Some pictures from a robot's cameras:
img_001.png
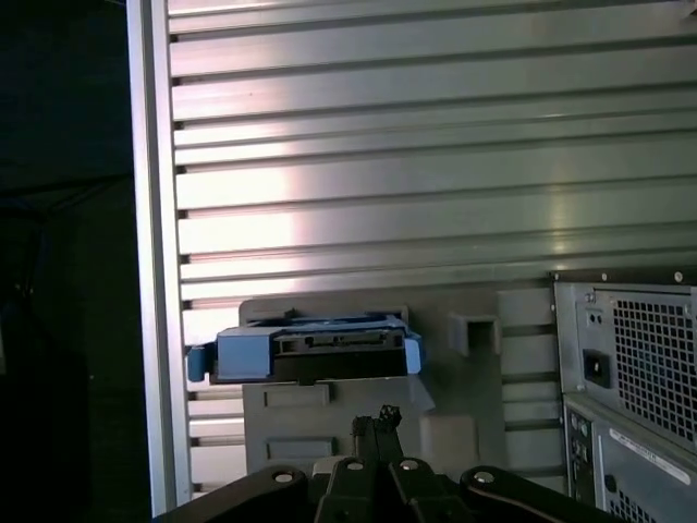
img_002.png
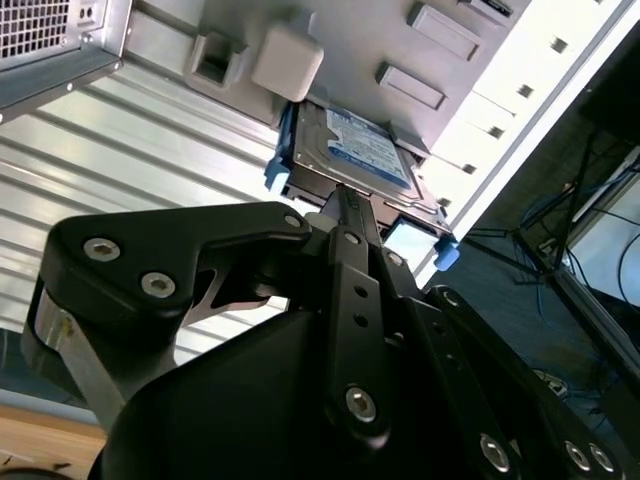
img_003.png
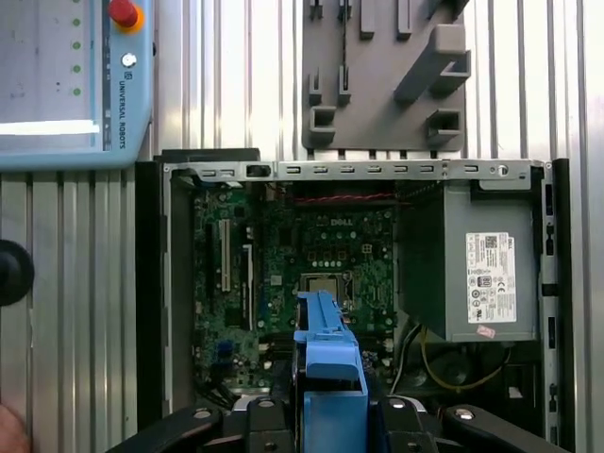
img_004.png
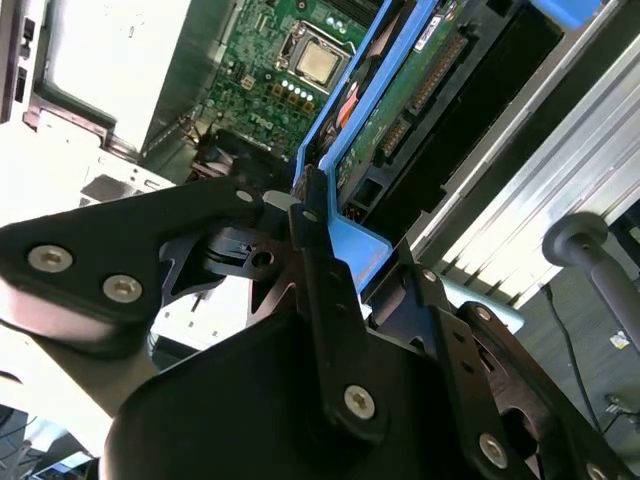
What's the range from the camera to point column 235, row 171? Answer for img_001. 37.8 cm.
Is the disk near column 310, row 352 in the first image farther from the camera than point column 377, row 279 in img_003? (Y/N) N.
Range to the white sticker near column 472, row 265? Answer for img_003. 32.0 cm.
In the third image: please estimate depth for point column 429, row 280 35.7 cm.
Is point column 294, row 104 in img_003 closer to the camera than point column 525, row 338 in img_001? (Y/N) N.
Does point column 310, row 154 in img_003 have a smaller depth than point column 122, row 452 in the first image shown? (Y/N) Y.
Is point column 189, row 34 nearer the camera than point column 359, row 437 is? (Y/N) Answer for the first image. N.
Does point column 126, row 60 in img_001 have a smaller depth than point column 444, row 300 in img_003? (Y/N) N.
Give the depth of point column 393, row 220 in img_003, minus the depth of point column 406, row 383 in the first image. 10.8 cm.
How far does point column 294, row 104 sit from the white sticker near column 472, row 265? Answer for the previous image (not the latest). 29.1 cm.
